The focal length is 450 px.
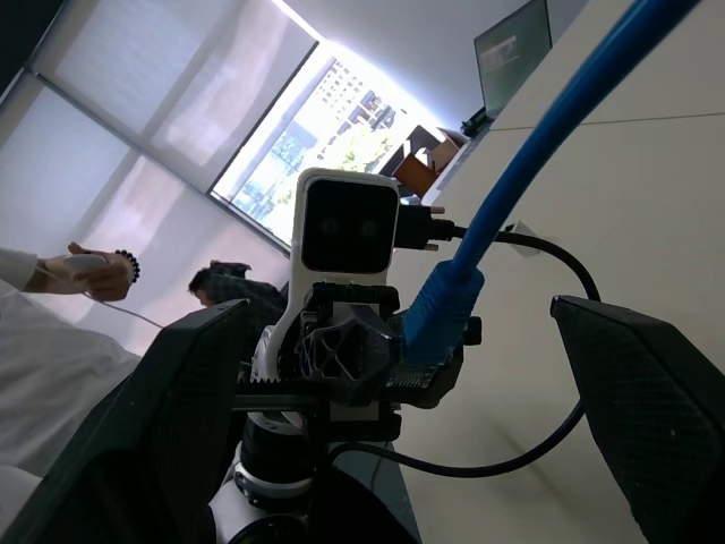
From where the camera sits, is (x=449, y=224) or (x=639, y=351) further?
(x=449, y=224)

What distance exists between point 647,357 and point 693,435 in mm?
13

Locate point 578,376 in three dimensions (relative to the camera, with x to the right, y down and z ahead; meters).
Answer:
(0.047, 0.022, 0.095)

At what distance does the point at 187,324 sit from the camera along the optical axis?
0.272ft

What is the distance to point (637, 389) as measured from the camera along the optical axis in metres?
0.073

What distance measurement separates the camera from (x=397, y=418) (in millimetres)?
171

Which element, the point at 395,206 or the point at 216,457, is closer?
the point at 216,457

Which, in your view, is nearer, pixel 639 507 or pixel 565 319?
pixel 639 507

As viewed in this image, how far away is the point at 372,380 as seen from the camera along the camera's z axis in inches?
4.68

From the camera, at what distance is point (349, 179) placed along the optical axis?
194 mm

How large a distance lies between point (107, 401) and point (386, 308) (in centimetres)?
12.6

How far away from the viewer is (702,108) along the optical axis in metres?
0.344

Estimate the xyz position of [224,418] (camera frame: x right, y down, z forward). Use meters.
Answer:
(-0.026, 0.029, 0.087)

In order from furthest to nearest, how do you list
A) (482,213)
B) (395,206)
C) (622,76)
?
1. (395,206)
2. (482,213)
3. (622,76)

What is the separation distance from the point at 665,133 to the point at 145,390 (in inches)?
17.08

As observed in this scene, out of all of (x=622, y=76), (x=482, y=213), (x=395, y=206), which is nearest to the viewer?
(x=622, y=76)

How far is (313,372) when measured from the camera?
16.2cm

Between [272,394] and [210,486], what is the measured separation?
0.280 ft

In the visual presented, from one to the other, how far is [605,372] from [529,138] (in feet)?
0.151

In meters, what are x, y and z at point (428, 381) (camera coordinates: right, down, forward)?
(0.022, 0.034, 0.137)

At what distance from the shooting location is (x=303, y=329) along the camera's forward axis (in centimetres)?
17.9

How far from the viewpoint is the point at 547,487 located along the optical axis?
0.259 metres

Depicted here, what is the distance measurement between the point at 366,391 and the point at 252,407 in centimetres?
5.5
